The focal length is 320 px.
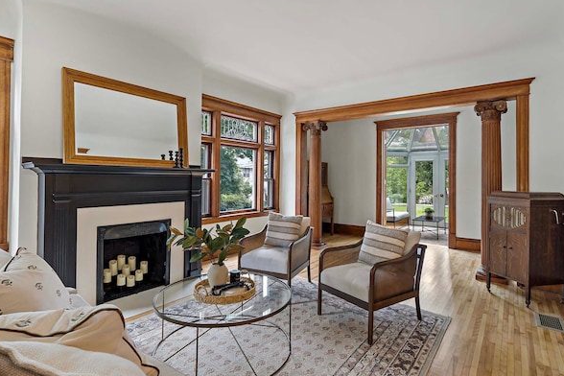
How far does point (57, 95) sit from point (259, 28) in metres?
2.09

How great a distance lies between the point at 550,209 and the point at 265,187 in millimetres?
4145

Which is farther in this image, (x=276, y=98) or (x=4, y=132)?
(x=276, y=98)

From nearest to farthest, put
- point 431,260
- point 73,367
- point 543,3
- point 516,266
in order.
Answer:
point 73,367 < point 543,3 < point 516,266 < point 431,260

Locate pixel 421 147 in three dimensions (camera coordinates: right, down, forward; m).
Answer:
(3.83, -1.12, 8.63)

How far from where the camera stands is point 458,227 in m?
5.91

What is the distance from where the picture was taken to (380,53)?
3.94 meters

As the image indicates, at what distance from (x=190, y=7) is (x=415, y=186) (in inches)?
300

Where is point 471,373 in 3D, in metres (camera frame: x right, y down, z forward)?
(1.25, 1.22, 2.11)

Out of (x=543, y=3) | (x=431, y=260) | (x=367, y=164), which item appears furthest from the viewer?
(x=367, y=164)

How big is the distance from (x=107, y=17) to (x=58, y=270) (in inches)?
99.4

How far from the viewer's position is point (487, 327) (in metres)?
2.76

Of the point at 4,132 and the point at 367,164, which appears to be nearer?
the point at 4,132

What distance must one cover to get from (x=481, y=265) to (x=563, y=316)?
120 cm

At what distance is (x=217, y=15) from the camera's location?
121 inches

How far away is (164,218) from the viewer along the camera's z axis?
3737 mm

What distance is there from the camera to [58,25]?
116 inches

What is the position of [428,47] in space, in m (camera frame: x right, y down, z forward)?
(1.76, -1.69, 3.76)

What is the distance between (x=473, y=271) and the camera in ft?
14.6

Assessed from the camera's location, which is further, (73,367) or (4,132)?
(4,132)

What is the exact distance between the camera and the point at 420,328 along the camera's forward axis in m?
2.72

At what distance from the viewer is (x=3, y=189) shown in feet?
9.60

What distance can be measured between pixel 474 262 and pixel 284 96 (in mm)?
4292
